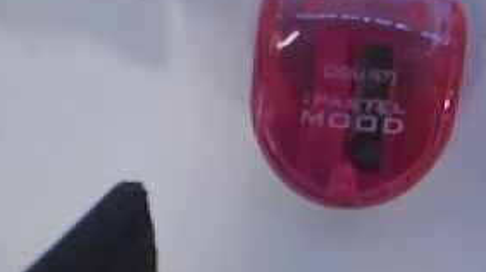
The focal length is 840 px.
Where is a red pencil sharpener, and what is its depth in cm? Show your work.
Pixel: (361, 57)
Edges: (254, 83), (457, 103)
Apparent span = √((457 − 254)² + (103 − 83)²) = 204 px
Actual span ≈ 3.6 cm
Distance = focal length × actual span ÷ apparent span = 840 × 3.6 ÷ 204 = 14.8 cm
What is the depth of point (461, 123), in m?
0.167
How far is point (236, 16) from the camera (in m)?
0.161
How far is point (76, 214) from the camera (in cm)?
17.4
